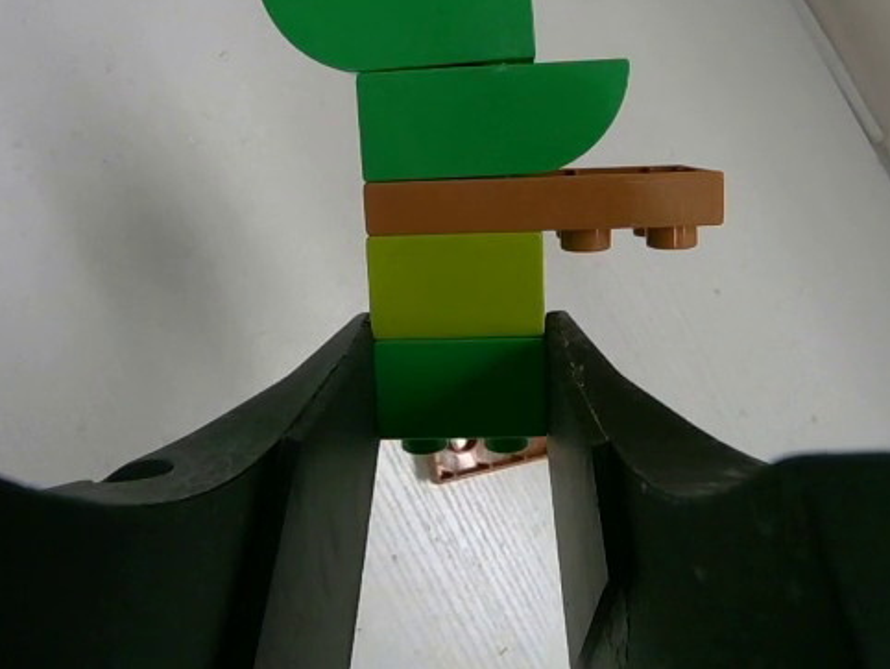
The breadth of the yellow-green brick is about 1.9 cm.
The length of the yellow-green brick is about 3.1 cm.
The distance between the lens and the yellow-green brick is 13.1 cm.
